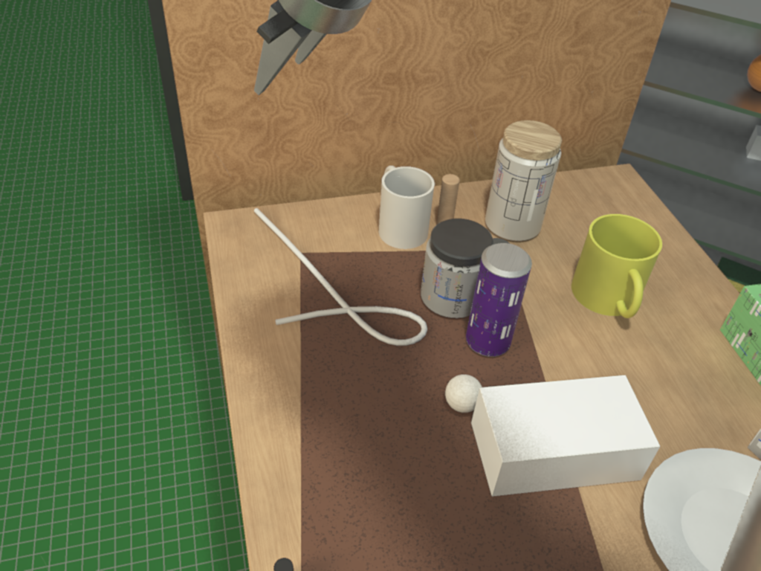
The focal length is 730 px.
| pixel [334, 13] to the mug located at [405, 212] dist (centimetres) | 50.0 |
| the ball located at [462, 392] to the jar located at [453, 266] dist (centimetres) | 14.9 |
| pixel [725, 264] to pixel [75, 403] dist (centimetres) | 158.6 |
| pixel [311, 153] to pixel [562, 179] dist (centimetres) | 38.1 |
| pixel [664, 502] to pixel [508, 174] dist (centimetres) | 42.8 |
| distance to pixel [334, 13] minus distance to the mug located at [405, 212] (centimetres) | -49.2 |
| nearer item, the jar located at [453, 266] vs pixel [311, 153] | jar located at [453, 266] |
